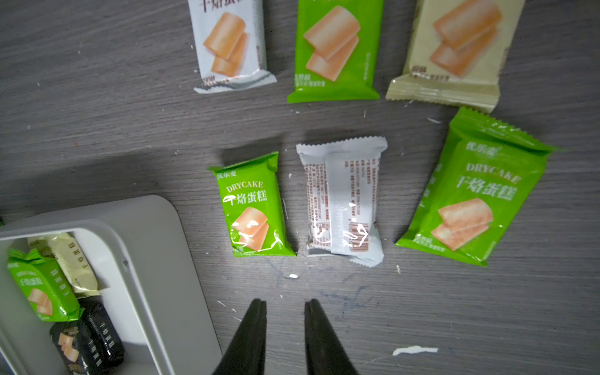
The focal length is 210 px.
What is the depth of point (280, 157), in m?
0.154
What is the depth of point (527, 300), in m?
0.142
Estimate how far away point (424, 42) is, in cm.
10.7
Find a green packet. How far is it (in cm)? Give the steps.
Position in the image: (255, 207)
Edges: (243, 161), (260, 255)
Span in pixels = sqrt((260 - 243)^2 + (255 - 161)^2) = 96 px
True span ≈ 6.8 cm
Distance = focal length * true span / span in pixels = 210 * 6.8 / 96 = 14.9 cm
